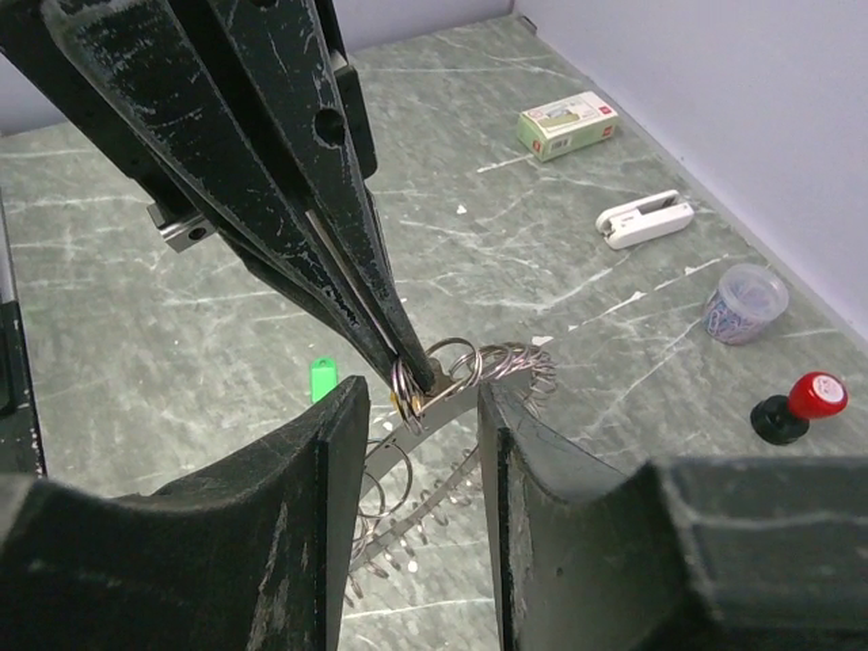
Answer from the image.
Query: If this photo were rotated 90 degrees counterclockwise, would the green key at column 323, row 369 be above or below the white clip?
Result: below
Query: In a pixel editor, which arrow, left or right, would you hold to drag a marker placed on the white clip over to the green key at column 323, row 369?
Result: left
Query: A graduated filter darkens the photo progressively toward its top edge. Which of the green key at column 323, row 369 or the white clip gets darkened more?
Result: the white clip
